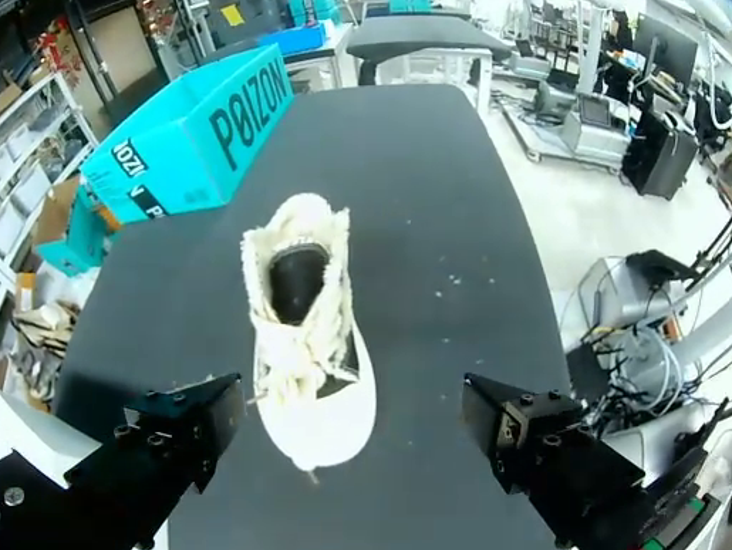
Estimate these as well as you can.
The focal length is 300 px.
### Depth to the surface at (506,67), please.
2278 mm.

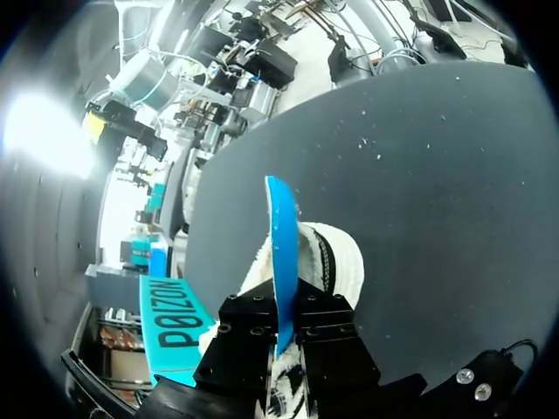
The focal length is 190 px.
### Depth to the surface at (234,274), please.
284 mm.

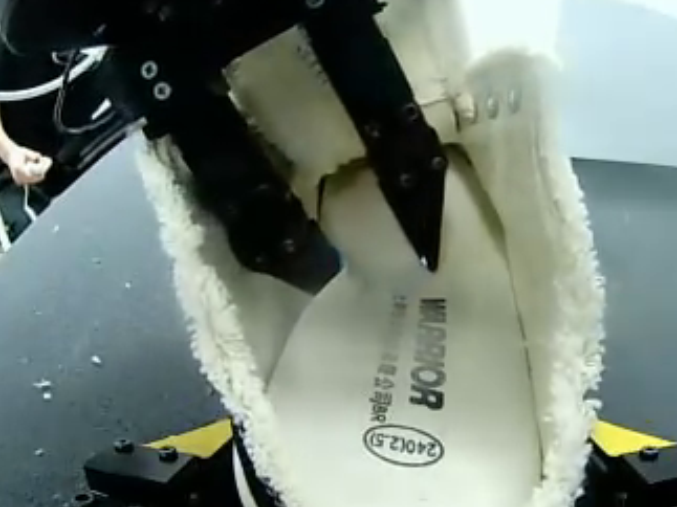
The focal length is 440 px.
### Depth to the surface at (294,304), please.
134 mm.

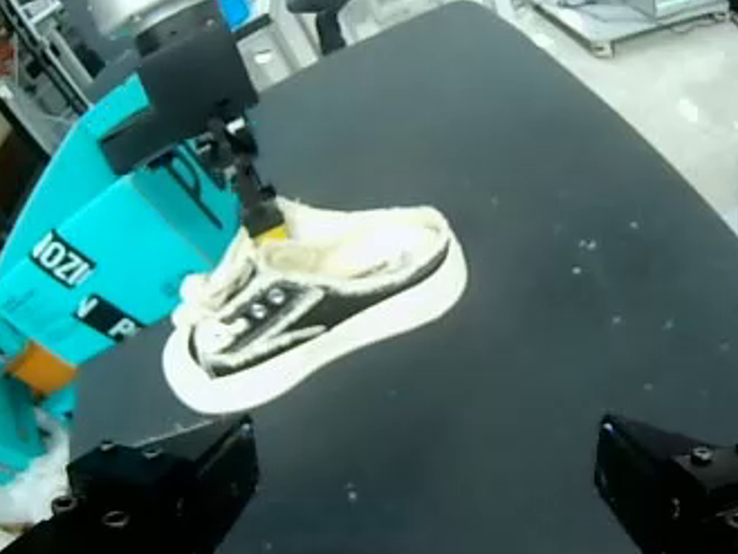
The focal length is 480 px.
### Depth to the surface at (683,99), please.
1268 mm.

